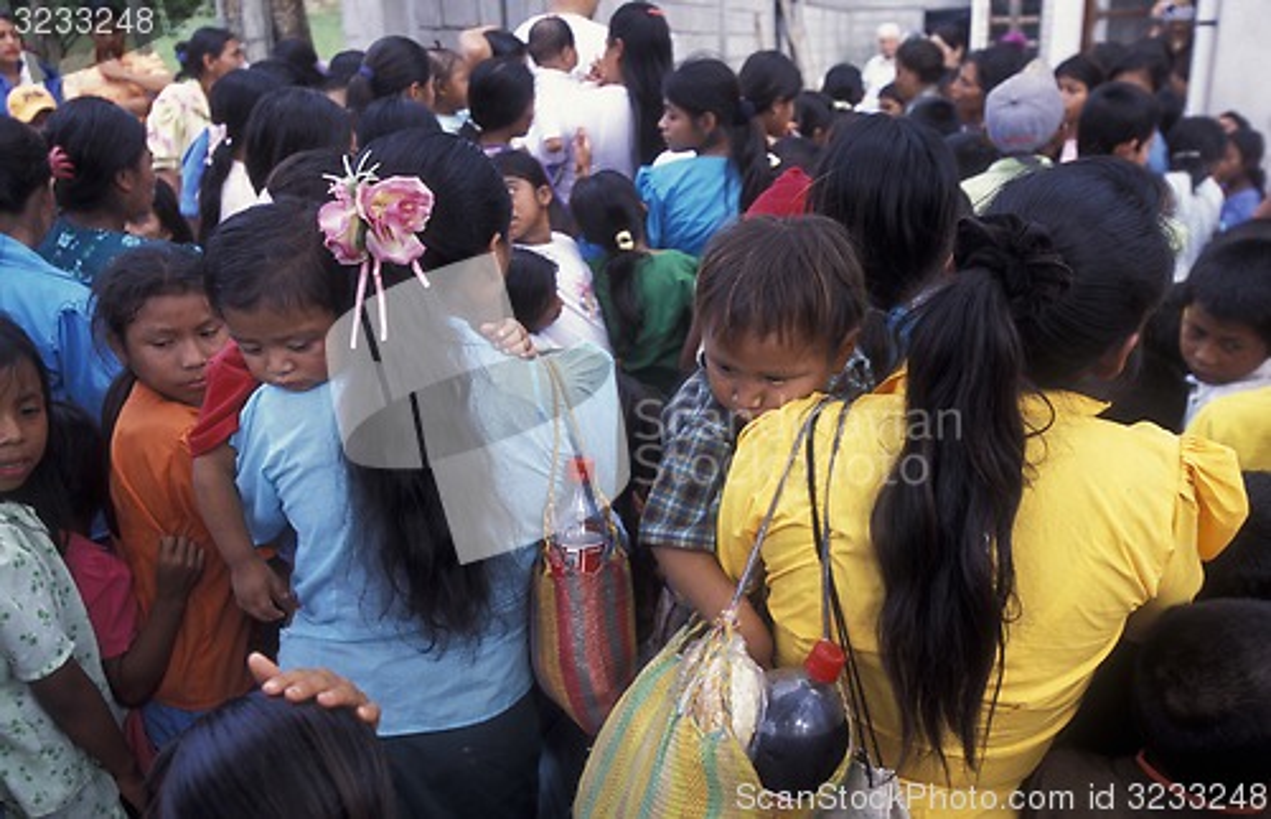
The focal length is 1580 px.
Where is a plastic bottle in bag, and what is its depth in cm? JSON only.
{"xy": [802, 723], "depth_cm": 140.8}
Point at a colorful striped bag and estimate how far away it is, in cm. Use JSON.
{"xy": [580, 609], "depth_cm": 169.1}
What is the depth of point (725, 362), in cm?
164.1
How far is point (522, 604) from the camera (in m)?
1.736
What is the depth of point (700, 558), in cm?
156.3
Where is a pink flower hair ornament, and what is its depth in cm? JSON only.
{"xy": [374, 227], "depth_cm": 155.3}
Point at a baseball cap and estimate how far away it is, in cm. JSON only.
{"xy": [1023, 110], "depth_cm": 310.0}
